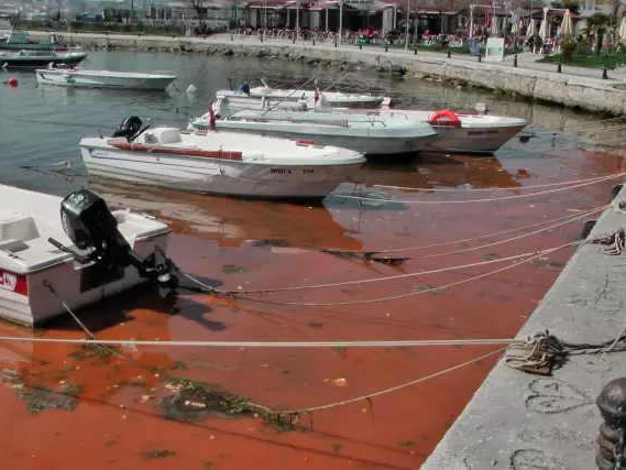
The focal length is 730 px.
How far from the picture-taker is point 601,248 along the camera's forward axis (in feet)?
25.5

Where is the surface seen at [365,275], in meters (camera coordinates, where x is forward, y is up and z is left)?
(9.99, -0.56, -0.72)

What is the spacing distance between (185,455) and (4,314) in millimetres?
3567

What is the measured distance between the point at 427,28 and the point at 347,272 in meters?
61.6

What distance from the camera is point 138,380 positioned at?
6983 mm

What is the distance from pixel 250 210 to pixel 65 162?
5996mm

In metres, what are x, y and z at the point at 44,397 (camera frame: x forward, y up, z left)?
(6.66, -1.48, 2.44)

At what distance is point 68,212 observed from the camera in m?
8.11

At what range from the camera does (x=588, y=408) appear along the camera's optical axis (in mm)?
4622

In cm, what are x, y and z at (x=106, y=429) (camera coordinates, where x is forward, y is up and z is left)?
(614, -163, 173)

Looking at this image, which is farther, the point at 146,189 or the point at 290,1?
the point at 290,1

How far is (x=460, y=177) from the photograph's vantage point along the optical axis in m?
16.7

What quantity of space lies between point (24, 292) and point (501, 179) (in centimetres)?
1153

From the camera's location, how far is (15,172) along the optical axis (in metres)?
16.8

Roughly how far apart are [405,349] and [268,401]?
171 centimetres

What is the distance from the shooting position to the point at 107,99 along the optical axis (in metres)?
31.2

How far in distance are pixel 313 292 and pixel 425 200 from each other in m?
5.60

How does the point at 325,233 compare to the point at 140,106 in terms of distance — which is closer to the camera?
the point at 325,233

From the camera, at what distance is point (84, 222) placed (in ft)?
26.2

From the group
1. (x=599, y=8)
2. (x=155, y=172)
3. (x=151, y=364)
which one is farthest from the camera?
(x=599, y=8)

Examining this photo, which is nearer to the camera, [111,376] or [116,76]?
[111,376]

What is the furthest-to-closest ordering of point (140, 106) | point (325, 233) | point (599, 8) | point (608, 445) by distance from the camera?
1. point (599, 8)
2. point (140, 106)
3. point (325, 233)
4. point (608, 445)

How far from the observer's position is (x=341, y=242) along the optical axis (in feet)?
38.3
